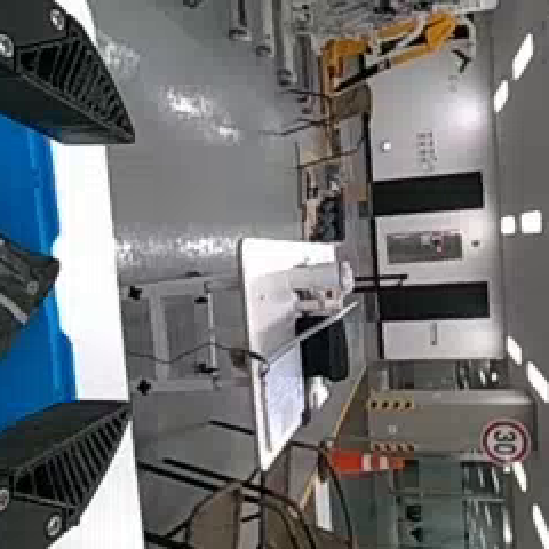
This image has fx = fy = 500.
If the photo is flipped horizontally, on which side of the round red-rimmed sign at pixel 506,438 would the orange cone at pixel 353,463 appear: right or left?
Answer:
right
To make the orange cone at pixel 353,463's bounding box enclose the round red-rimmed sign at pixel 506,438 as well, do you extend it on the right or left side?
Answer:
right
